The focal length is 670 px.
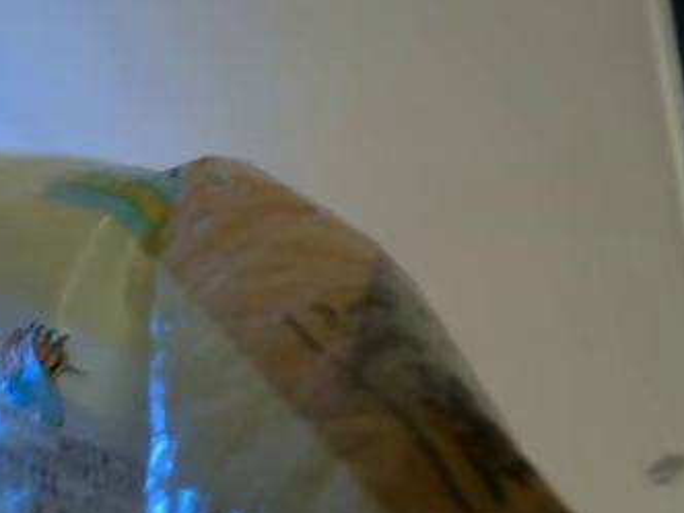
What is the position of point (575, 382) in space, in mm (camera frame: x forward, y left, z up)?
(296, -103, -55)

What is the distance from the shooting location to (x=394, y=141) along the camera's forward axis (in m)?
0.237

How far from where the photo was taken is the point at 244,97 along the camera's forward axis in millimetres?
221

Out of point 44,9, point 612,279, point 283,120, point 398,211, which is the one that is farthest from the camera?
point 612,279

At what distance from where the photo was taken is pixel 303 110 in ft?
0.743

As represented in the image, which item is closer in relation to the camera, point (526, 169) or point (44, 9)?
point (44, 9)

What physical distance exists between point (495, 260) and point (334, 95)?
92 mm

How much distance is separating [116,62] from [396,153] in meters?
0.098

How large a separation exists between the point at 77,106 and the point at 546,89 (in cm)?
16.2

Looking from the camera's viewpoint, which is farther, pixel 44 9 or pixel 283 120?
pixel 283 120

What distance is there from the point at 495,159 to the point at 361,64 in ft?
0.202

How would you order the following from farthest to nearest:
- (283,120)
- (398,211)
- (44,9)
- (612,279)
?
1. (612,279)
2. (398,211)
3. (283,120)
4. (44,9)

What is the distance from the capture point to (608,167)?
259 millimetres

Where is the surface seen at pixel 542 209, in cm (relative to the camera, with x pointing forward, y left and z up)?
(25.9, -7.7, 1.8)

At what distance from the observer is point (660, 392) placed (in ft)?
1.012

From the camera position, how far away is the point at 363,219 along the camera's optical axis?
24.5 centimetres

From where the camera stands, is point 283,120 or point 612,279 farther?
point 612,279

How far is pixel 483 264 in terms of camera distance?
0.263 metres

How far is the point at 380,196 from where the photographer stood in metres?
0.244

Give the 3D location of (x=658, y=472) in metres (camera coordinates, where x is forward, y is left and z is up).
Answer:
(0.329, -0.155, -0.106)

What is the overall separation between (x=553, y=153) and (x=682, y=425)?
161 millimetres

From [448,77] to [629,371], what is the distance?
0.526 feet

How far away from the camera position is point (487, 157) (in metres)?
0.247
